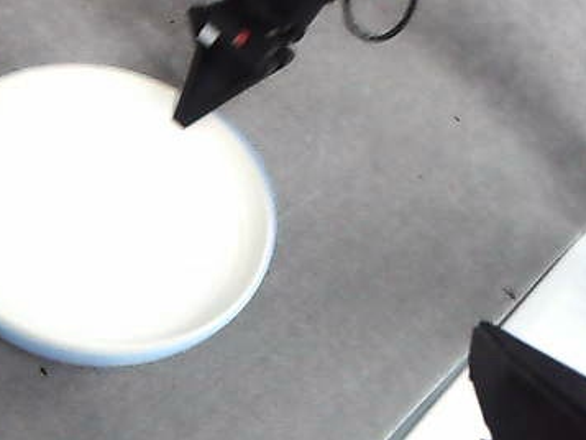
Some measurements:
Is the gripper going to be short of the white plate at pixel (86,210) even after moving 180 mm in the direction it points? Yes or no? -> yes
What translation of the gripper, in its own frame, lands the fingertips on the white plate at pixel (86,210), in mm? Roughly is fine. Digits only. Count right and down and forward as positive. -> -70, 116, 319
